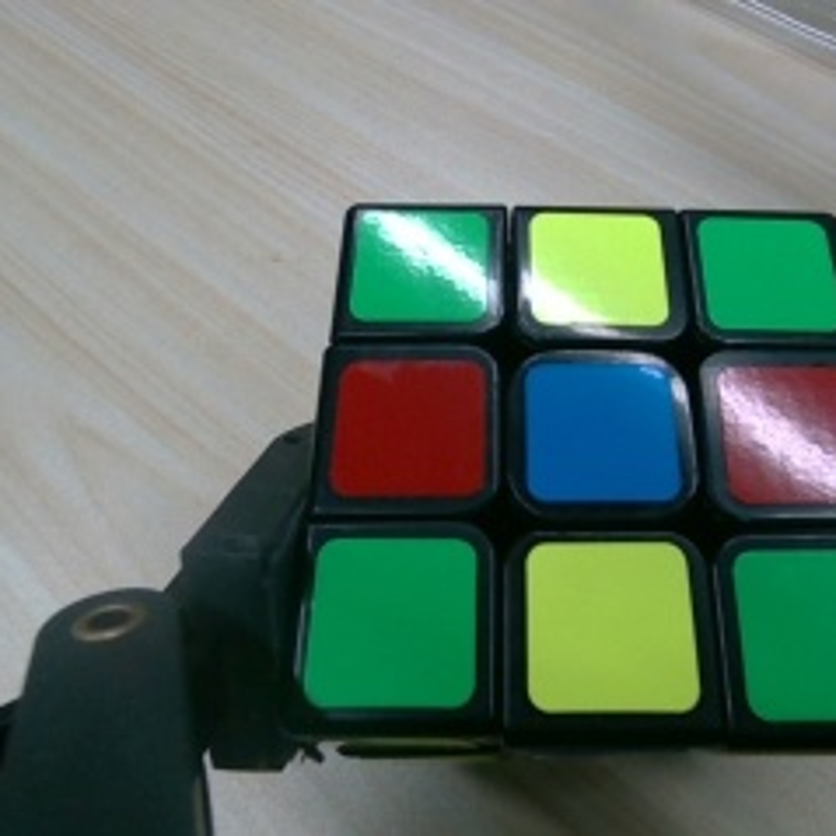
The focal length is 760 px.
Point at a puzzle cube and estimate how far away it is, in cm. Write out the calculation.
Position in the image: (606, 463)
Edge pixels: (608, 211), (608, 746)
Size in pixels = 746 - 211 = 535 px
True size ≈ 4.8 cm
Depth = focal length × true size / size in pixels = 760 × 4.8 / 535 = 6.8 cm
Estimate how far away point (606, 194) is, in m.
0.181
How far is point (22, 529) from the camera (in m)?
0.149
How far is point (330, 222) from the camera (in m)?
0.181
